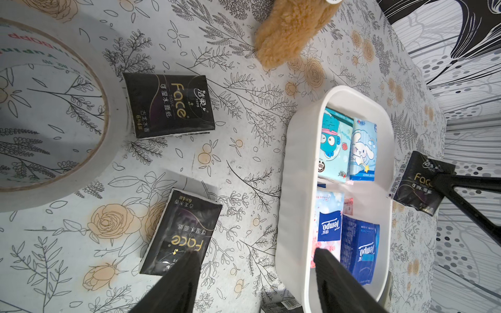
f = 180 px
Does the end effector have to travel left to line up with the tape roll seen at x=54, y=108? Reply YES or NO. YES.
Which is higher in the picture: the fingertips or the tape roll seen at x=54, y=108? The tape roll seen at x=54, y=108.
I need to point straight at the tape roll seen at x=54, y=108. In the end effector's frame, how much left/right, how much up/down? Left: 14.4 cm / up: 6.0 cm.
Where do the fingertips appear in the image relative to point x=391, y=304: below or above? Above.
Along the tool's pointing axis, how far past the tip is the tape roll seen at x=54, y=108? 6.7 cm.
